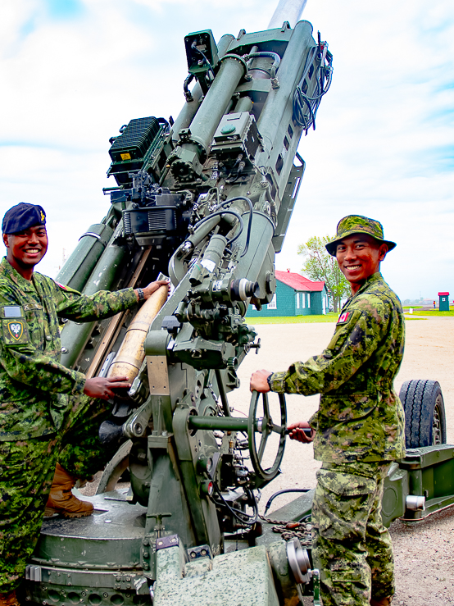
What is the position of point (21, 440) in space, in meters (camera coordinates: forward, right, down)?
(3.09, -1.01, 0.67)

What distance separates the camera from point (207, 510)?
3250 millimetres

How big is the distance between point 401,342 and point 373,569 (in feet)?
3.54

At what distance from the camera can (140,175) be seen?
14.6ft

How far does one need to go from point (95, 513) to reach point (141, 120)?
120 inches

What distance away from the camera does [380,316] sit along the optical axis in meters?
2.77

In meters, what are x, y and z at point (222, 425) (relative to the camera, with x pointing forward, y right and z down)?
(3.10, -0.02, 0.59)

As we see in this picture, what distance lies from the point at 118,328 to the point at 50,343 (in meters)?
1.04

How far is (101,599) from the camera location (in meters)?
3.12

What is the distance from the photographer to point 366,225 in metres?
2.97

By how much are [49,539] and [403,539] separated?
2534 millimetres

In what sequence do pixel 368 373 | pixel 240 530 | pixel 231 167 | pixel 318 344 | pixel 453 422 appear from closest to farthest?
pixel 368 373, pixel 240 530, pixel 231 167, pixel 453 422, pixel 318 344

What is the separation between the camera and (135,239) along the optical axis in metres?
4.51

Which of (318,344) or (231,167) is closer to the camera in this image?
(231,167)

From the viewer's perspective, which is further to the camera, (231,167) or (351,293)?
(231,167)

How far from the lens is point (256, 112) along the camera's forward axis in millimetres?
5057

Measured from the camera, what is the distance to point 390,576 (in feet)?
10.1

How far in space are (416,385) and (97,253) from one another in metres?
2.70

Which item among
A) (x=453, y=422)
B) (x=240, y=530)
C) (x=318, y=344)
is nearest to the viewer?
(x=240, y=530)

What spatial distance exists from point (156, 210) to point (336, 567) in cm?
248

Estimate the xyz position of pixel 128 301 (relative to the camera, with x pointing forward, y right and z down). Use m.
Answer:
(3.80, -0.59, -0.01)

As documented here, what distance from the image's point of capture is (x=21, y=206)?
321cm
